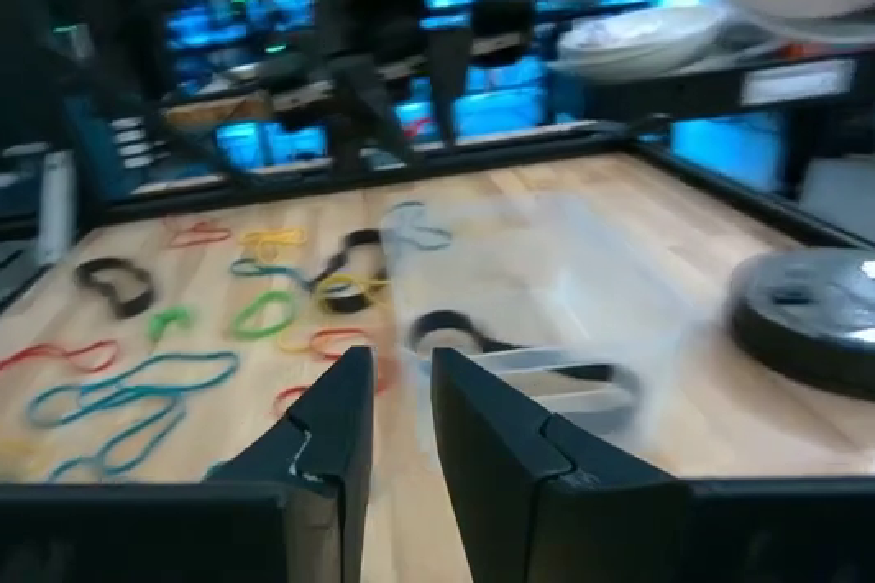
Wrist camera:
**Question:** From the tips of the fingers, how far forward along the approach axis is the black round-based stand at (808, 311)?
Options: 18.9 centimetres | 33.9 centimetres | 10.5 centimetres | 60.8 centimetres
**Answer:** 18.9 centimetres

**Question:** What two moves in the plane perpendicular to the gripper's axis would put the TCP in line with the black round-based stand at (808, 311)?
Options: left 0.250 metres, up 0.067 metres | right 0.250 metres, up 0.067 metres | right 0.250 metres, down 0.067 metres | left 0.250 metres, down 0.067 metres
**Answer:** right 0.250 metres, down 0.067 metres

